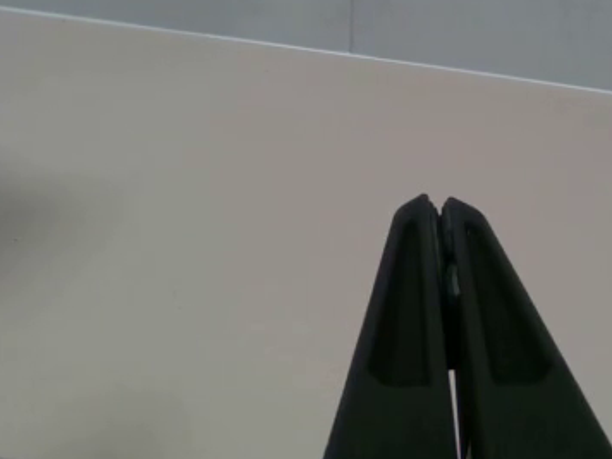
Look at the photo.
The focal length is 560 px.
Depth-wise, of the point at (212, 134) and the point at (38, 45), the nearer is the point at (212, 134).
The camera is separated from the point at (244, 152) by 20.7 in.
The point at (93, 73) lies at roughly 25.6 in from the camera.
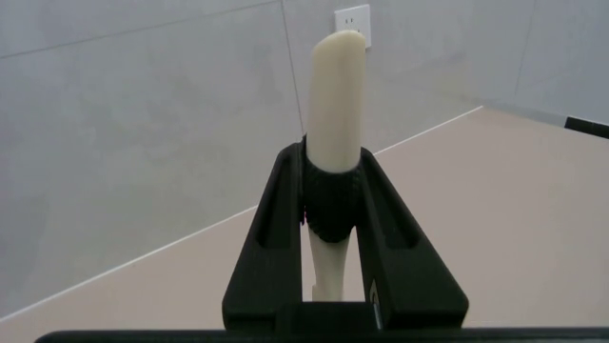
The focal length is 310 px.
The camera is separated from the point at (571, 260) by 16.1 in.
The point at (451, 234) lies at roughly 18.1 in from the camera.
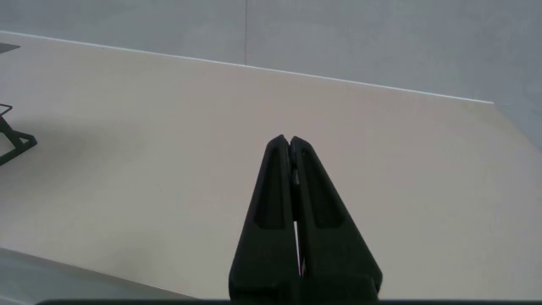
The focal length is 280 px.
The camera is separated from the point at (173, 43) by 30.0 in.
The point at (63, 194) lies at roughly 14.3 in from the camera.
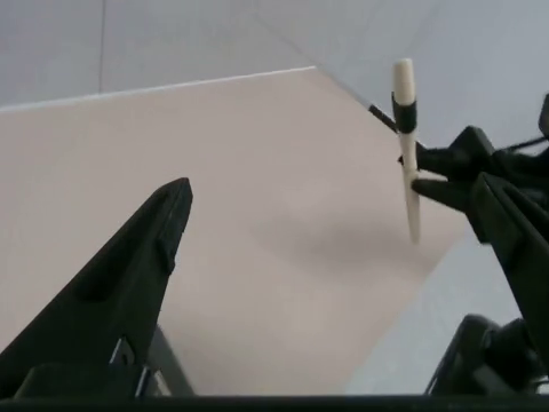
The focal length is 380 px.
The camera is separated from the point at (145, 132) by 20.0 in.
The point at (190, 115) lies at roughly 22.1 in from the camera.
